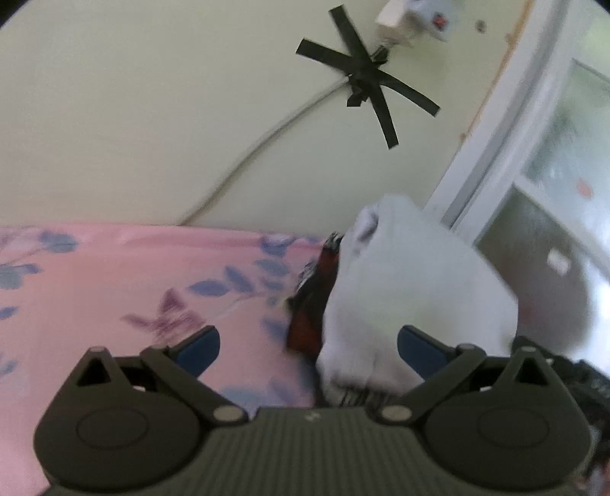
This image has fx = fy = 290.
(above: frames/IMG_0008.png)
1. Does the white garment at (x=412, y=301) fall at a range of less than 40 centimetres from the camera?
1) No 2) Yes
2)
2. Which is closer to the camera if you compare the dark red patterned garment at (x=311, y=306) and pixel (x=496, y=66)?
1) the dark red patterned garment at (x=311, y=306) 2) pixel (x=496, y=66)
1)
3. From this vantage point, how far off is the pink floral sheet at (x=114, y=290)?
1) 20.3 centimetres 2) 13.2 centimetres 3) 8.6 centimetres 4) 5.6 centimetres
1)
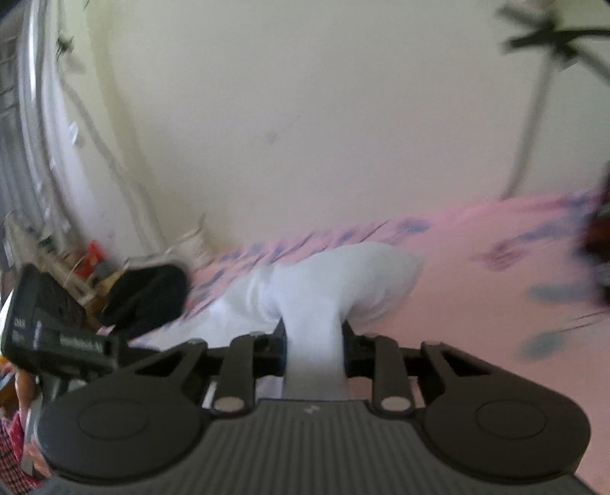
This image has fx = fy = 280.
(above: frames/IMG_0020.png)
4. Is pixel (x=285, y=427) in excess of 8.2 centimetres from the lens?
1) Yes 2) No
2)
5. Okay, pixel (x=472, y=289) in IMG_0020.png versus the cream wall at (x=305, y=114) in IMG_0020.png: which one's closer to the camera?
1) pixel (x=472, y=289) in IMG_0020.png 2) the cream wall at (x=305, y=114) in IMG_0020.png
1)
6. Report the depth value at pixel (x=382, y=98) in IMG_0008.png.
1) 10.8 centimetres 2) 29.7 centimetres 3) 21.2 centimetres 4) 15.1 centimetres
2)
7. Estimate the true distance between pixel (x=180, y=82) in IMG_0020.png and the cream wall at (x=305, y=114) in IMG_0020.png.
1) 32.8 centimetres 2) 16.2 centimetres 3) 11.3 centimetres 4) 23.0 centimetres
1)
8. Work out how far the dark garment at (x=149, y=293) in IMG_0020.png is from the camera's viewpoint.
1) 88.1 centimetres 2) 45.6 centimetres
2)
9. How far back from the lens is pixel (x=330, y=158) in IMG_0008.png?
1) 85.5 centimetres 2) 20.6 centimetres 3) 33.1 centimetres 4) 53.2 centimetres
3)
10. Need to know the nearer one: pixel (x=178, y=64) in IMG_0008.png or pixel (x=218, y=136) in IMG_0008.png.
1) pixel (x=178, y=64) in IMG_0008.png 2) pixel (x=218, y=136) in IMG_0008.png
1)
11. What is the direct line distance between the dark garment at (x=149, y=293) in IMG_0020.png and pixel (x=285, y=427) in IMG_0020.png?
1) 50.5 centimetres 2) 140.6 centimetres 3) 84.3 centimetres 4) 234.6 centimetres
1)
